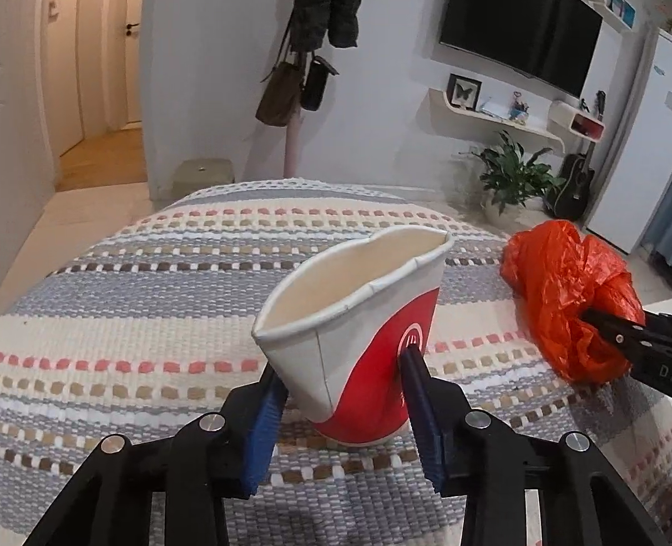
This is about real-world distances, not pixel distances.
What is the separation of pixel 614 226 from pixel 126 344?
2767 millimetres

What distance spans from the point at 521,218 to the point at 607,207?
0.76m

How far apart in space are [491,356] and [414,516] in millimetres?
106

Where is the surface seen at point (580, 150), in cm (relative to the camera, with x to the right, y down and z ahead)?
(173.2, -87.2, 185.4)

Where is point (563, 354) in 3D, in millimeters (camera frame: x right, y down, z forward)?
(142, 52, 175)

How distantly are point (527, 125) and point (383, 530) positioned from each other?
217.5 centimetres

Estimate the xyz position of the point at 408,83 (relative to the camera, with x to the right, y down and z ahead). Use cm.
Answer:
(34.7, -92.0, 145.0)

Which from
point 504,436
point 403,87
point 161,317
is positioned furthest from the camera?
point 403,87

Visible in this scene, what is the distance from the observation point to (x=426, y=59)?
1.38m

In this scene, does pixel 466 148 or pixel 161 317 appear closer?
pixel 161 317

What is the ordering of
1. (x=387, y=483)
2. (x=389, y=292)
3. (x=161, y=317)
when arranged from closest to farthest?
(x=389, y=292) → (x=387, y=483) → (x=161, y=317)

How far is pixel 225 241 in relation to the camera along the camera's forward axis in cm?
22.5

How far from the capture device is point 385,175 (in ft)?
5.85

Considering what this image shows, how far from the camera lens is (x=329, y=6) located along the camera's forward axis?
83.3 centimetres

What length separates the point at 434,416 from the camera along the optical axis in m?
0.08

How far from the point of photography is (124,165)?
1869 mm

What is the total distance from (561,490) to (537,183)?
1.89 metres

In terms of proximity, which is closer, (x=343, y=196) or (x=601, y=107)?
(x=343, y=196)

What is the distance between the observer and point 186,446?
64 mm

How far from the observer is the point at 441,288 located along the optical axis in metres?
0.22

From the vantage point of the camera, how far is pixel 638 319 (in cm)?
15.9

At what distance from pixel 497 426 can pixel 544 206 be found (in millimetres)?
2567

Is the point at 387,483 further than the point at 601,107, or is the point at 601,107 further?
the point at 601,107
